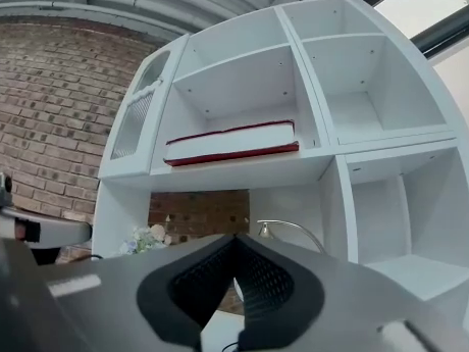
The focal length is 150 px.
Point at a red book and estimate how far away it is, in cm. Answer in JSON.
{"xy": [230, 144], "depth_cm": 27.7}
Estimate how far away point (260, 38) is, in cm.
57.5
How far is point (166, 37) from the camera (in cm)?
108.5
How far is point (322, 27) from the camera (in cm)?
48.6
